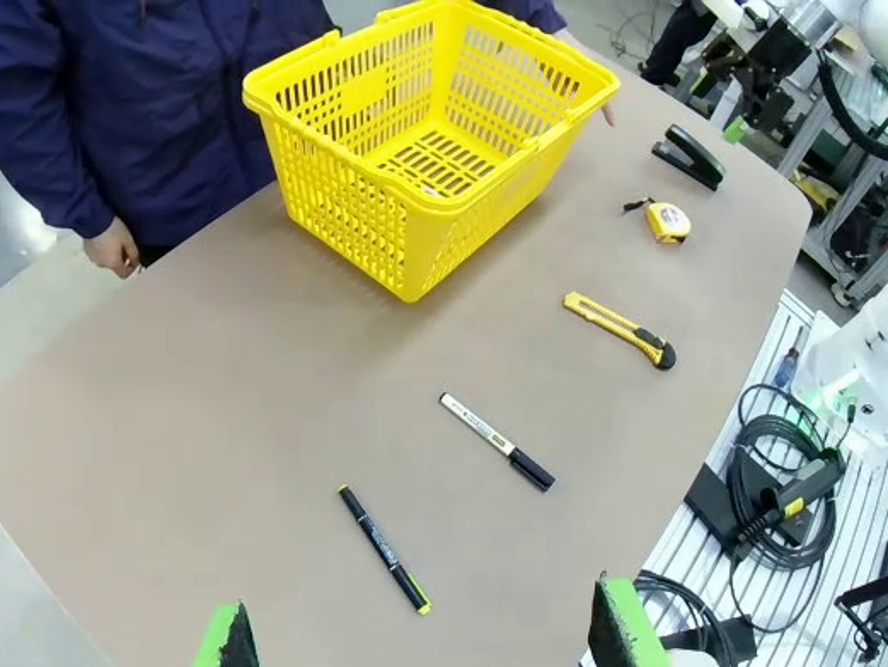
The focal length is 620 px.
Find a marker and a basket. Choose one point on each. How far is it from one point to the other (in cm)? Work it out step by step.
Marker: at (491, 435), depth ~ 58.7 cm
Basket: at (415, 128), depth ~ 76.7 cm
Offset across the image ~ 40.8 cm
Depth offset = 76.7 - 58.7 = 18.0 cm
Total distance = sqrt(offset across the image**2 + depth offset**2) = sqrt(40.8**2 + 18.0**2) = 44.6 cm
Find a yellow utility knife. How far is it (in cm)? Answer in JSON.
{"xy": [662, 353], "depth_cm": 64.5}
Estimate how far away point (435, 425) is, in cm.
59.2
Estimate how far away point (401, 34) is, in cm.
62.6
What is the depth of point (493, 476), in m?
0.57
